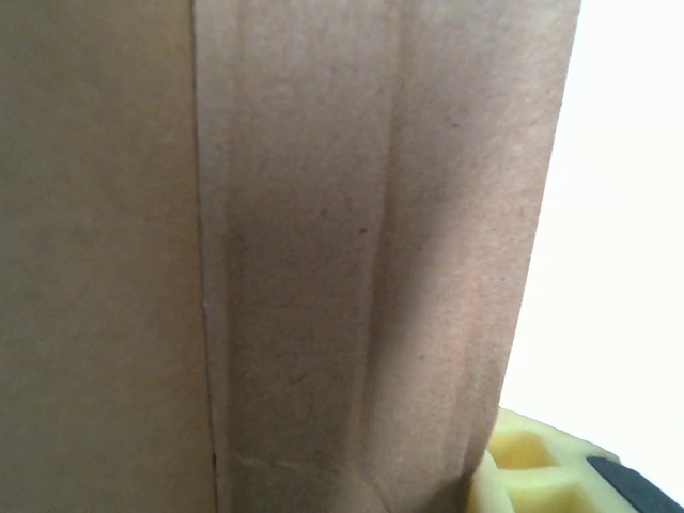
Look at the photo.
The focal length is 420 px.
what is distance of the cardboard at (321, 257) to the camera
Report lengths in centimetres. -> 5.8 cm
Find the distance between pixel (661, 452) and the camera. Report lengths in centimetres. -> 18.9 cm
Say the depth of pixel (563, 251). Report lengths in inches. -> 8.0 in
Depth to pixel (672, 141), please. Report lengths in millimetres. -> 191 mm
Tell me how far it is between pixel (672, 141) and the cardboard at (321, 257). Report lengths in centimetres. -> 21.2 cm
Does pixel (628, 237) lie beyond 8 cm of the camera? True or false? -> true
